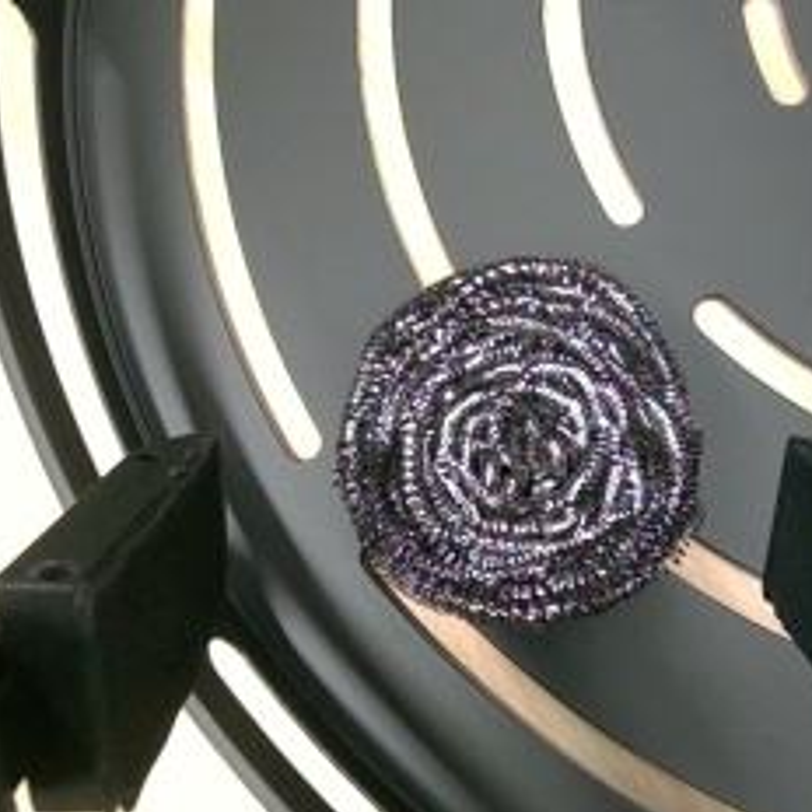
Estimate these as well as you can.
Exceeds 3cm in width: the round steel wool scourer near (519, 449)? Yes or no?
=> Yes
